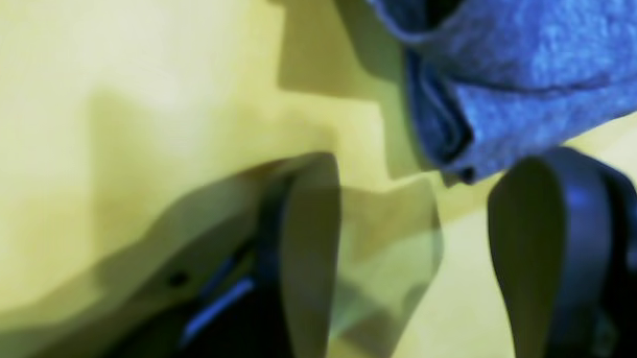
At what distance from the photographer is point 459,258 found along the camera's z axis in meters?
0.148

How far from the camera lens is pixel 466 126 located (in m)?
0.129

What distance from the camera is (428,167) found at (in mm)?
140

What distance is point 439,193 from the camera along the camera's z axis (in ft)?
0.468

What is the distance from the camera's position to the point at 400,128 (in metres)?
0.135

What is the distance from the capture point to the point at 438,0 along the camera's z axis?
0.117m

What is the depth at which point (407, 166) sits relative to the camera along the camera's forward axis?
137 mm
